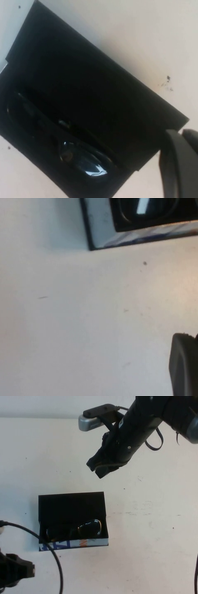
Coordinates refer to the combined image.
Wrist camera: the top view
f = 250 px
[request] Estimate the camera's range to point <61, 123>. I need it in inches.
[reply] 10.0 inches
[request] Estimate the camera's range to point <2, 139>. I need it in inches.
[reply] 11.7 inches
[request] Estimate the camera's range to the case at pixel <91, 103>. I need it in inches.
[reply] 9.7 inches
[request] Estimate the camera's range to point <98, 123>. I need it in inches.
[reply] 9.7 inches
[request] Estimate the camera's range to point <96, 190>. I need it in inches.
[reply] 9.6 inches
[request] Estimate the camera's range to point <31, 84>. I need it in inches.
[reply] 10.2 inches
